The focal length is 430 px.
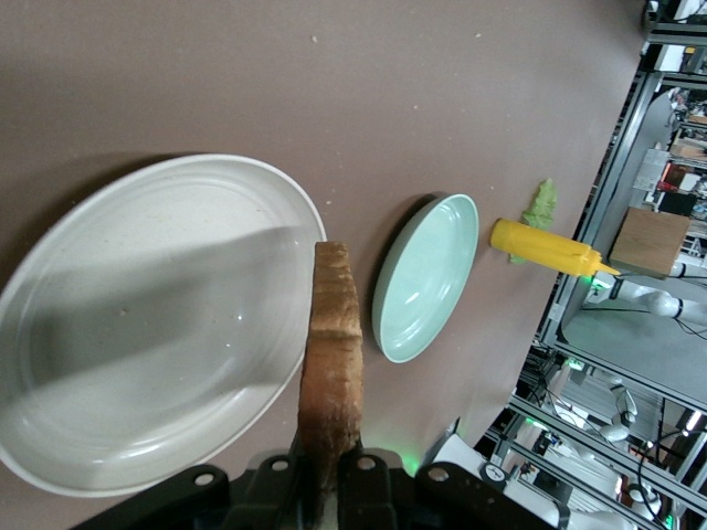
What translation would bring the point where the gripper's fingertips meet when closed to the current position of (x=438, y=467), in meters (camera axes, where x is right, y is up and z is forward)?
(0.032, 0.010, -0.053)

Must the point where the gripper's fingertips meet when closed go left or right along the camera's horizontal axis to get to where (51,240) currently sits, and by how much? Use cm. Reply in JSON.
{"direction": "left", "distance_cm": 11.0}

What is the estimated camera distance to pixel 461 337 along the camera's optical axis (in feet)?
2.449

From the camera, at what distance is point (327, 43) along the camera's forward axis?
0.269 m

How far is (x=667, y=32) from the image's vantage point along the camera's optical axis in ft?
3.523

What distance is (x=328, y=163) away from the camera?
1.022ft

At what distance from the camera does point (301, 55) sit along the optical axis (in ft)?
0.844

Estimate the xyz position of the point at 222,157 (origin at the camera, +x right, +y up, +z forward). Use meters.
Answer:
(-0.067, 0.056, 0.214)

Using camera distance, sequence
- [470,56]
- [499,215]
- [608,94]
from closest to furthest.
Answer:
1. [470,56]
2. [499,215]
3. [608,94]

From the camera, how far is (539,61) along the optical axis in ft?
1.862

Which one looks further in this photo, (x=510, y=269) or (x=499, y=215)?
(x=510, y=269)

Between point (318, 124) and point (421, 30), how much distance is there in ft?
0.431

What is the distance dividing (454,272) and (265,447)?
0.313 metres

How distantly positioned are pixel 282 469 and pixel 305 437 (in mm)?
10

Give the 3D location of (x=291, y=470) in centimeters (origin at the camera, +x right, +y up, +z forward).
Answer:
(-1.8, -5.4, 11.5)

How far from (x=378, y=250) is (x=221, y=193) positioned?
201mm

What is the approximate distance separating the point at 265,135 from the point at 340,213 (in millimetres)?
103

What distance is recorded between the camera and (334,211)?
33.8 cm

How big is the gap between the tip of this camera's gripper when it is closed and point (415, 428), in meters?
0.623

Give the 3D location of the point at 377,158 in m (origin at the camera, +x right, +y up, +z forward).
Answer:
(0.017, 0.093, 0.357)

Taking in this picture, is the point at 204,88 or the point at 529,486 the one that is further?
the point at 529,486

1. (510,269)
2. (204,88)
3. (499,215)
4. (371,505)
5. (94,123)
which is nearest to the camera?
(371,505)

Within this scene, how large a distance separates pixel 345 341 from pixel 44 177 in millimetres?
149

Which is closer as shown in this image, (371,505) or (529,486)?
(371,505)

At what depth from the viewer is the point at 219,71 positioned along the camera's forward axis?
220mm

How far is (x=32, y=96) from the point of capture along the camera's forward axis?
0.165m

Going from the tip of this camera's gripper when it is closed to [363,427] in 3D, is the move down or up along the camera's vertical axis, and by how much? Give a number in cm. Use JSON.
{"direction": "down", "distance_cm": 14.2}
